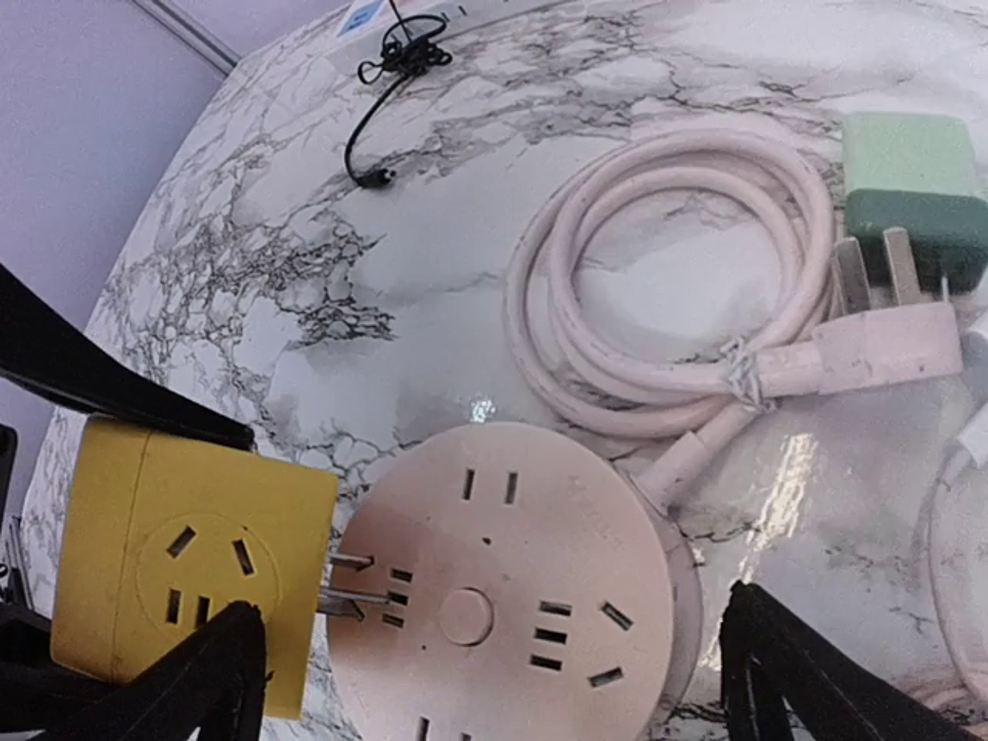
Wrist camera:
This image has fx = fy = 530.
1. To bring the green adapter at x=911, y=178 to the plug at x=182, y=528, is the motion to the right or to the left in the image?
left
2. are your jaws right of the long white power strip at x=365, y=22?
yes
3. Destination is the long white power strip at x=365, y=22. Moving the plug at x=182, y=528 there: closer to the camera or farther from the camera?
farther
4. Which vertical image direction should the gripper follow to keep its distance from the plug at x=182, y=528?
down
5. would the long white power strip at x=365, y=22 travel farther from the camera or closer to it on its way to the green adapter at x=911, y=178?
closer
